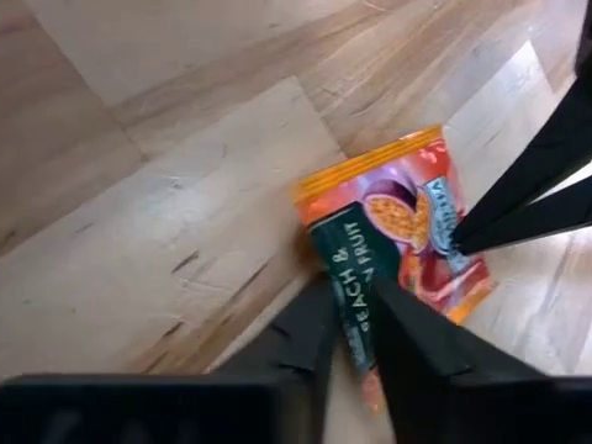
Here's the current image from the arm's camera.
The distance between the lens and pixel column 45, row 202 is 8.0 centimetres.
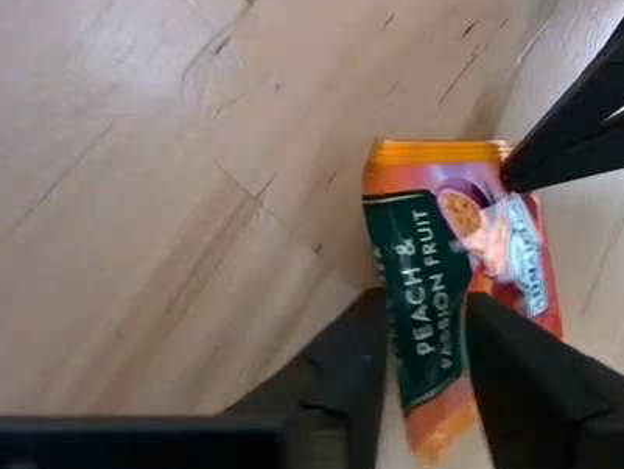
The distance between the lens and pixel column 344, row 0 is 10.6 centimetres.
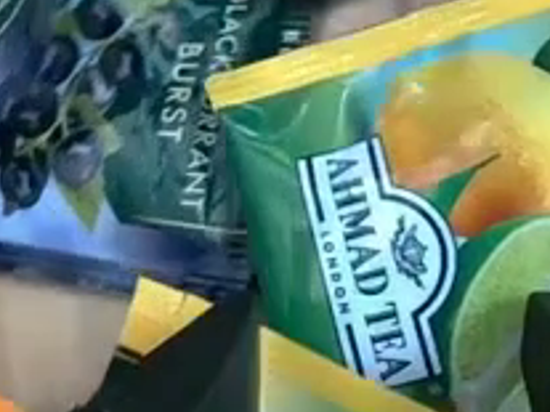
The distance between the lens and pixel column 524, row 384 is 10.2 centimetres.
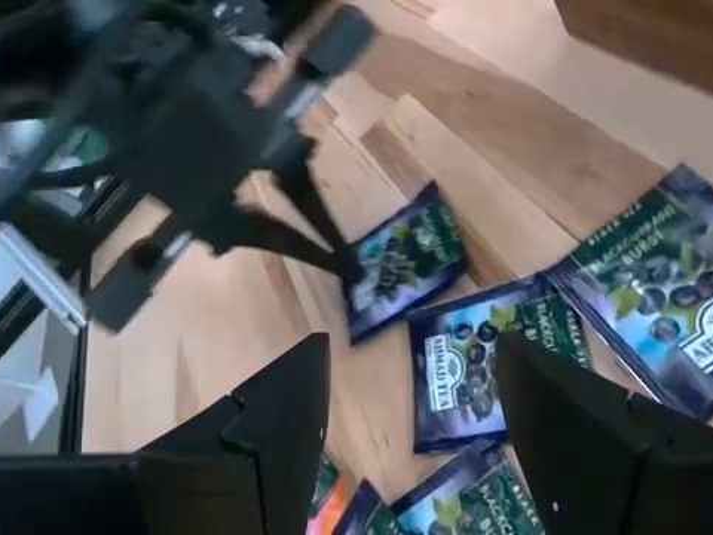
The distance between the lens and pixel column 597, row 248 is 18.5 centimetres.
